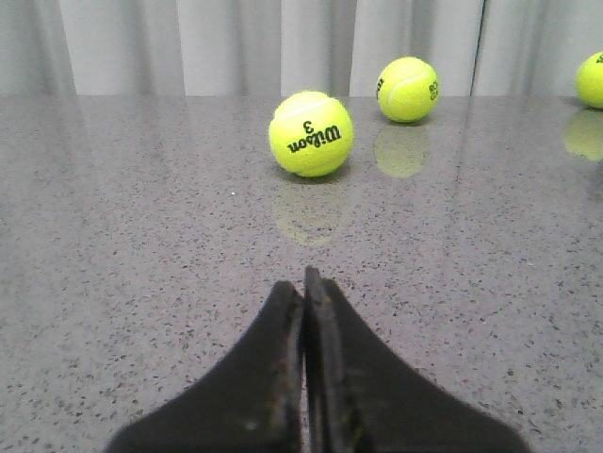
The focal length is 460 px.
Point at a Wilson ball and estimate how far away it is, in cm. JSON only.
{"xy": [312, 132], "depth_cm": 35.5}
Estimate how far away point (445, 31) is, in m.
0.611
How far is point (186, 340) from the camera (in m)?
0.219
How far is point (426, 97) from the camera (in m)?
0.492
